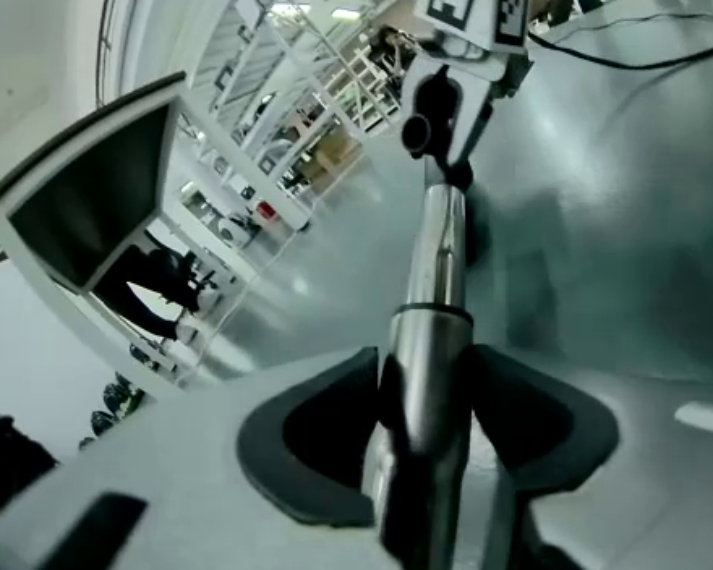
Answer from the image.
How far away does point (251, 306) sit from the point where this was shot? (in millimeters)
It's about 772 mm away.
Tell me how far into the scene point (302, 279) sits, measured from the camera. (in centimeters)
It's roughly 57.7 cm from the lens.
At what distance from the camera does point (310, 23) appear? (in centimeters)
About 137.0 cm.
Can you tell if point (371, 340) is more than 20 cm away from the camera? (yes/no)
yes
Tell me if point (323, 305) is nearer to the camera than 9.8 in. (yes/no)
no
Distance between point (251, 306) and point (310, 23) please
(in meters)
approx 2.263 m
